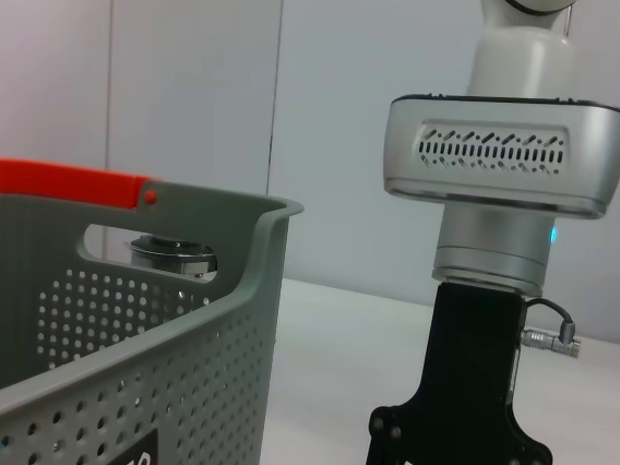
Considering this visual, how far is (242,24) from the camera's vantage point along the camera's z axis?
0.853m

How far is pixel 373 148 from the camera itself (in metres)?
0.924

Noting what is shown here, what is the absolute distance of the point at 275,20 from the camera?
3.076 ft

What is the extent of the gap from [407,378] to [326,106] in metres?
0.439

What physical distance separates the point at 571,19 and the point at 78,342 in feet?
2.178

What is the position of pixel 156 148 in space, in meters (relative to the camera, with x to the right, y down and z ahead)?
(-0.165, -0.090, 0.717)

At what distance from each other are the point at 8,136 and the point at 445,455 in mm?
412

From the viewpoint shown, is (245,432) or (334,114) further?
(334,114)

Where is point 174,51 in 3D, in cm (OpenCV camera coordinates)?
(-14.6, -19.5, 72.0)

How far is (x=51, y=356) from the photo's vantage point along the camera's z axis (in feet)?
1.587

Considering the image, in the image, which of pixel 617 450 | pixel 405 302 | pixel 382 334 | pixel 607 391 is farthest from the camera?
pixel 405 302

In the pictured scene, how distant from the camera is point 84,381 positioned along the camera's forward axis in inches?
8.63

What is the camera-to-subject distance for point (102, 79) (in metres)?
0.623

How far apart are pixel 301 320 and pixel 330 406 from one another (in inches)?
9.14

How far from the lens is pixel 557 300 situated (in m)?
0.852

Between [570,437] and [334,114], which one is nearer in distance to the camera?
[570,437]

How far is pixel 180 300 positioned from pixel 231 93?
463 millimetres

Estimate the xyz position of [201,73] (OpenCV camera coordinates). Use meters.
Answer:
(-0.127, -0.186, 0.779)

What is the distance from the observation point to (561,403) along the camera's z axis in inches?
24.89

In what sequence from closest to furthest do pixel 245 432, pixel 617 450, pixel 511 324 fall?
pixel 511 324 < pixel 245 432 < pixel 617 450

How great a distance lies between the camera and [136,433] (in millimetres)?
261

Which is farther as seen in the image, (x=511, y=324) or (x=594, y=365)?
(x=594, y=365)

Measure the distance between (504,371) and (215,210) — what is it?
20.2 centimetres
